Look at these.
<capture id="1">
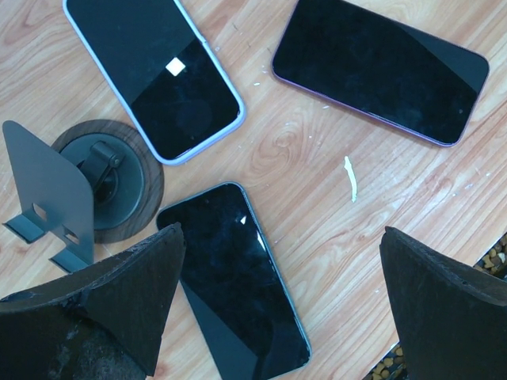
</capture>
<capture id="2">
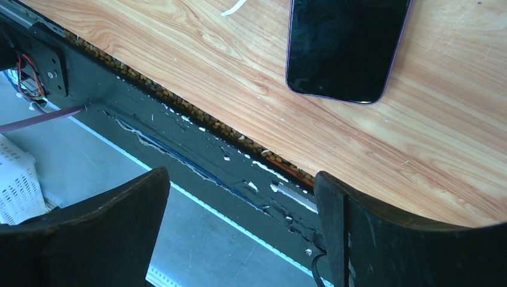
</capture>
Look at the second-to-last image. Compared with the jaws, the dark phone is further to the right in the image.
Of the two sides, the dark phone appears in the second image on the right.
